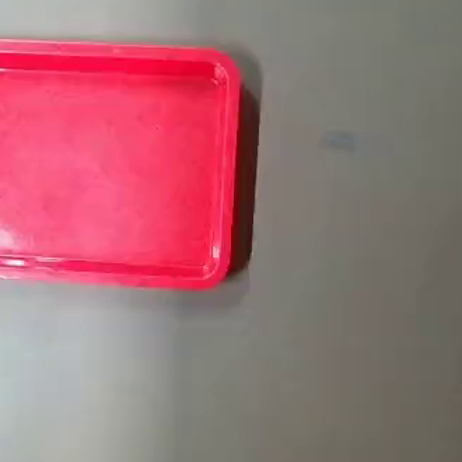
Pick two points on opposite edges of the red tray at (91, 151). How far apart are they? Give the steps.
Real span ≈ 25.9 cm
Opposite edges: (81, 281), (93, 45)
Apparent span = √((93 − 81)² + (281 − 45)²) = 236 px
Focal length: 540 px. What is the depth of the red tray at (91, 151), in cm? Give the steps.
Depth = focal length × real span ÷ apparent span = 540 × 25.9 ÷ 236 = 59.3 cm
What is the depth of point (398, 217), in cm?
62.8
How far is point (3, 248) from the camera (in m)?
0.65
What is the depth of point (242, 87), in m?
0.62
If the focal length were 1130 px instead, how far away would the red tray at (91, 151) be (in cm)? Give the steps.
Depth = focal length × real span ÷ apparent span = 1130 × 25.9 ÷ 236 = 124.0 cm
